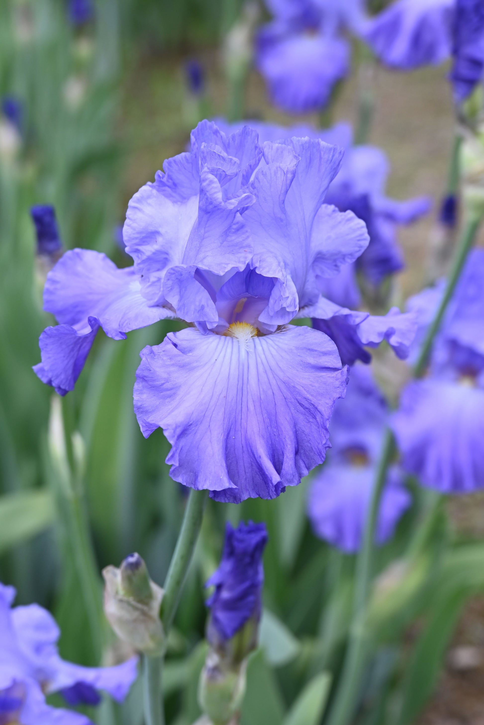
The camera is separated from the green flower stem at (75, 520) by 568 mm.
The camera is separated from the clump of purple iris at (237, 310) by 410 mm.
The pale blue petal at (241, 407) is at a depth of 371 mm.
